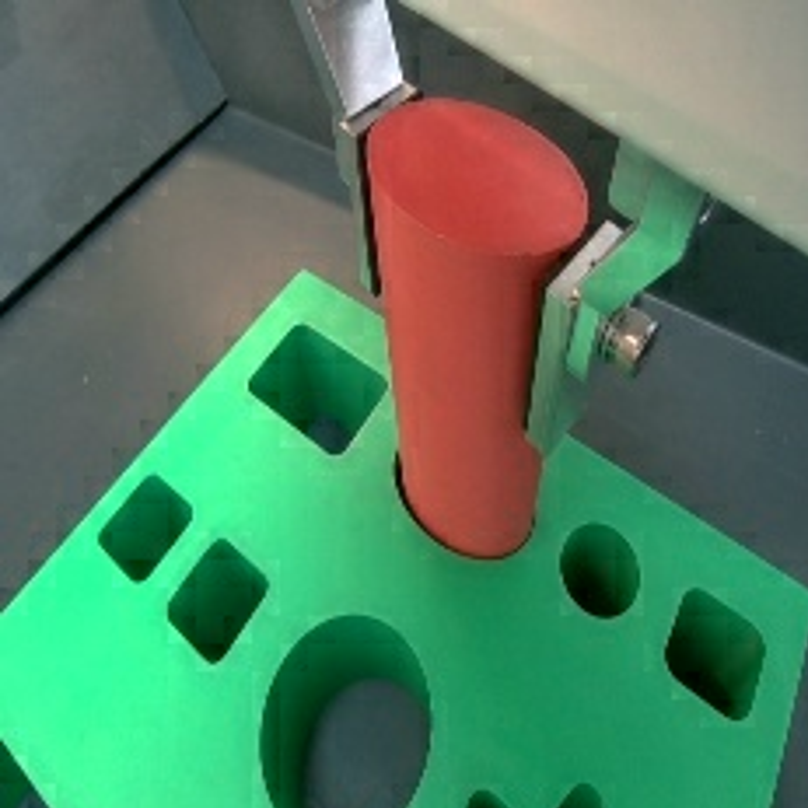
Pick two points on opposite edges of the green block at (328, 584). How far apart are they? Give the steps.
Physical span ≈ 26.0 cm
Opposite edges: (33, 584), (792, 584)
Span in the image = 792 − 33 = 759 px
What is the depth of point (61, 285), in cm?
33.2
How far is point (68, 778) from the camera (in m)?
0.161
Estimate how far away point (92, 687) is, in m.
0.173
